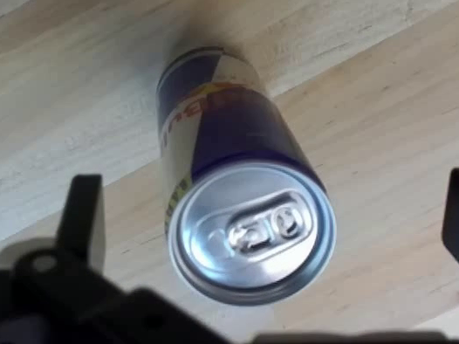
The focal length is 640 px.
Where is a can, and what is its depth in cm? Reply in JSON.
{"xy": [250, 228], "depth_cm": 18.5}
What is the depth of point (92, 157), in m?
0.323
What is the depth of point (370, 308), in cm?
36.0
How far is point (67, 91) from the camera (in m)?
0.310
